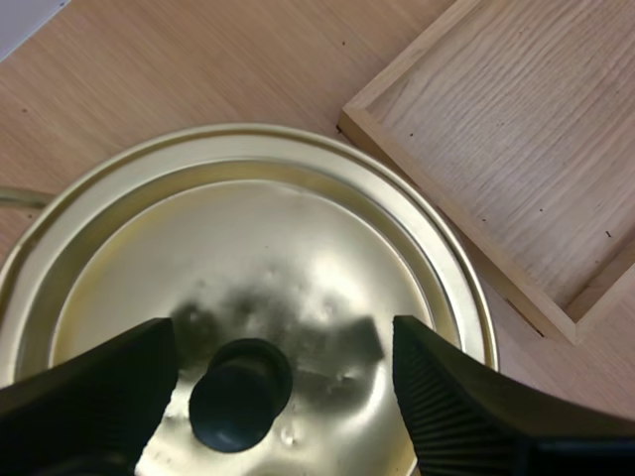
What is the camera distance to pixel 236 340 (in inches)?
5.42

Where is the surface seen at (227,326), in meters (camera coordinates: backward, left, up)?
(-0.139, 0.035, -0.032)

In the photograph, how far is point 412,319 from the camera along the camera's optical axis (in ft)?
0.397

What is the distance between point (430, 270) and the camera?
0.442ft

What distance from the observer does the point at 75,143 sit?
20.1 cm

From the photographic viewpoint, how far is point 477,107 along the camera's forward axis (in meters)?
0.203

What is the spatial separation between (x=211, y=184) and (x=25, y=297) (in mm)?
70

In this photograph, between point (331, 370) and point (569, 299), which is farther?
point (569, 299)

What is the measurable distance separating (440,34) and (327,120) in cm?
6.9

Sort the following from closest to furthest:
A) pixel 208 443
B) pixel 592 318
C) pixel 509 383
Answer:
pixel 509 383
pixel 208 443
pixel 592 318

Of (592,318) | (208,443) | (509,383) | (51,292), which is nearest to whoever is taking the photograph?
(509,383)

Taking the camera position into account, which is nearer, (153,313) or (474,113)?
(153,313)

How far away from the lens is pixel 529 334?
0.680ft

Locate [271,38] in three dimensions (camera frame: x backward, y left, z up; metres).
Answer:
(-0.209, 0.029, 0.108)

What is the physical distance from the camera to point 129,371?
10.2cm

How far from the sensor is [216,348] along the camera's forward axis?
138mm

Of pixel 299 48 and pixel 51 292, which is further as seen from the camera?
pixel 299 48

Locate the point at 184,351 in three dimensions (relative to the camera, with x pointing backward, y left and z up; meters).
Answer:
(-0.137, 0.050, -0.041)

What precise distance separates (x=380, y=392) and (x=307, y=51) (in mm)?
175

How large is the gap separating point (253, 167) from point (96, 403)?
0.083 meters

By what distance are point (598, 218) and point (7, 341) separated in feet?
0.866

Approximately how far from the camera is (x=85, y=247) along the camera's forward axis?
131mm

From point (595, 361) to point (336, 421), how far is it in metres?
0.163
